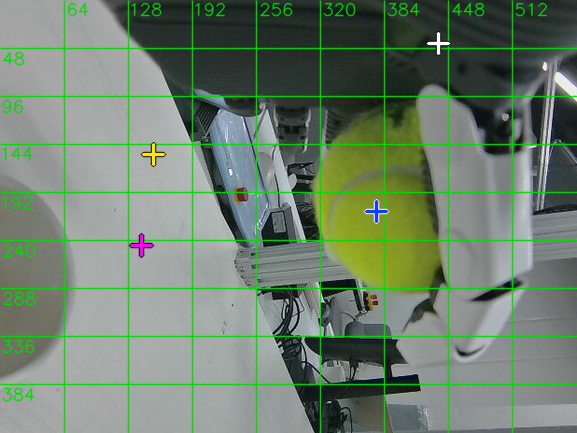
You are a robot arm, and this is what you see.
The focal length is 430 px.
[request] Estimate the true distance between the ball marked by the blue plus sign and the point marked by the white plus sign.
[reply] around 0.048 m
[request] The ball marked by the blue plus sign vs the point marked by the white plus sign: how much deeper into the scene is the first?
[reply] around 0.039 m
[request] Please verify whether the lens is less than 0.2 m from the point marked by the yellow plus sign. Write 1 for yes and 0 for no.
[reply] 0
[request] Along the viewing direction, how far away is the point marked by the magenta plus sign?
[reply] around 0.461 m
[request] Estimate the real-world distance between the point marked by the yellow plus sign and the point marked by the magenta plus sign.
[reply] around 0.114 m
